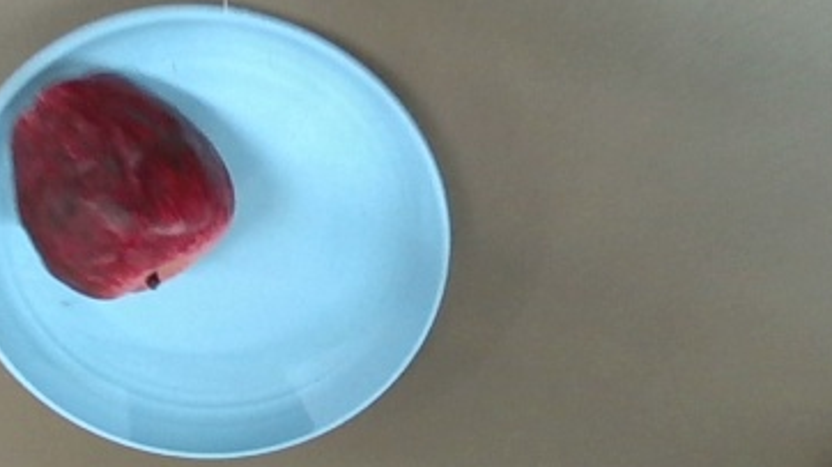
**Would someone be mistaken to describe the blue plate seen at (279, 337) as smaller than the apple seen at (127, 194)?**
Yes.

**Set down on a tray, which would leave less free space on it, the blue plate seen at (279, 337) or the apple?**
The blue plate.

